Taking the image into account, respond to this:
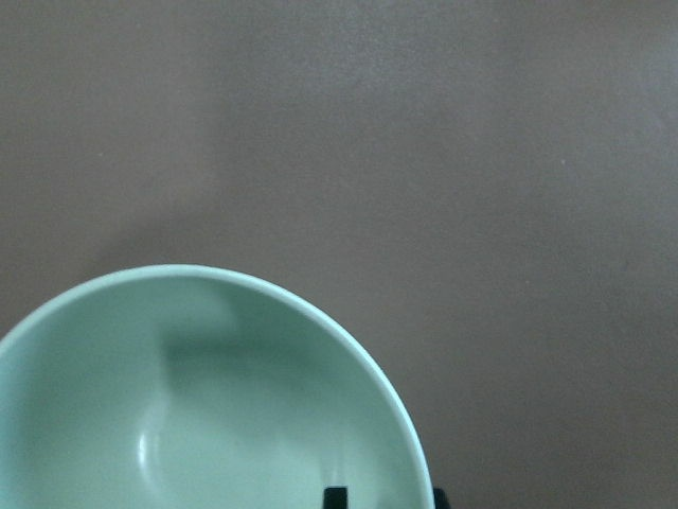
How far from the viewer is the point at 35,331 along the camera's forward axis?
0.151 metres

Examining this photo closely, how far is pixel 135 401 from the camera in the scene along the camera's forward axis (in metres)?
0.178

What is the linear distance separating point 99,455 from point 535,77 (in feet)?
0.685

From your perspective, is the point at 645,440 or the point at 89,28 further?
the point at 89,28

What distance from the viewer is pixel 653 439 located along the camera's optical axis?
0.174 meters

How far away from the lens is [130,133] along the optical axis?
192 millimetres

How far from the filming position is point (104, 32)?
0.194m

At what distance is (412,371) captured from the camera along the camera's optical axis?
0.593 feet

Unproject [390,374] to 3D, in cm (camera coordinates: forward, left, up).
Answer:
(18.1, -1.8, -4.5)

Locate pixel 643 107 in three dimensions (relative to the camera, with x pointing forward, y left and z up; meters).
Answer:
(0.178, -0.111, 0.053)

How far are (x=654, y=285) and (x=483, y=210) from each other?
0.066 meters

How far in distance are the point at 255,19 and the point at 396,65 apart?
5.8 cm

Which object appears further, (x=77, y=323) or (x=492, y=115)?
(x=492, y=115)

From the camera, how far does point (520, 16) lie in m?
0.183

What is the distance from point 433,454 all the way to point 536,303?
0.218ft

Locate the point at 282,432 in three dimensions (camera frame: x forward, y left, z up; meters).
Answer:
(0.180, 0.021, -0.066)

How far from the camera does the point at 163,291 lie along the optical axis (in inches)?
6.38

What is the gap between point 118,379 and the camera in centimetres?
17.3

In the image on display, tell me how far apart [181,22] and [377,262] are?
0.121m

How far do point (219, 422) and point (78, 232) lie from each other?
3.62 inches
